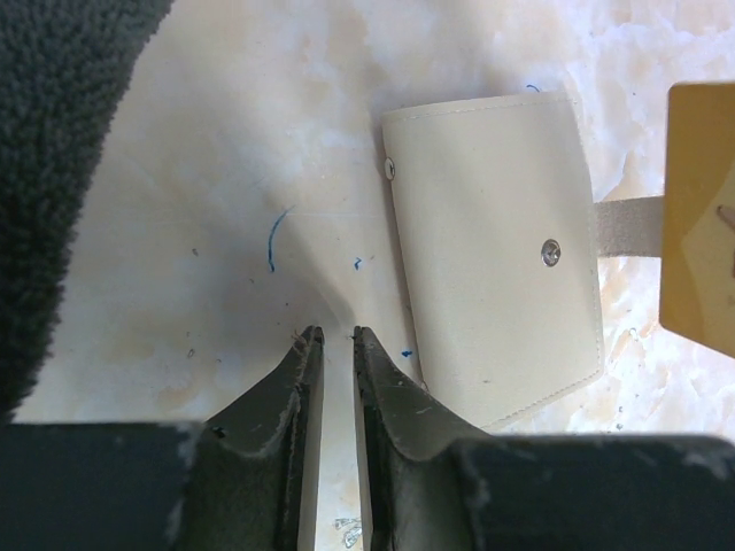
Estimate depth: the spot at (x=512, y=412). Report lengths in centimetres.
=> around 16.8 centimetres
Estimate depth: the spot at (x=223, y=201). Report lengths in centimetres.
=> around 13.9 centimetres
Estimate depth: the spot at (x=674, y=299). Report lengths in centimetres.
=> around 17.2 centimetres
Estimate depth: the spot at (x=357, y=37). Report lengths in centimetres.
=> around 15.0 centimetres
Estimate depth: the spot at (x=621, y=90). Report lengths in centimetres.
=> around 19.6 centimetres
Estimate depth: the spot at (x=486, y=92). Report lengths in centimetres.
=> around 17.1 centimetres
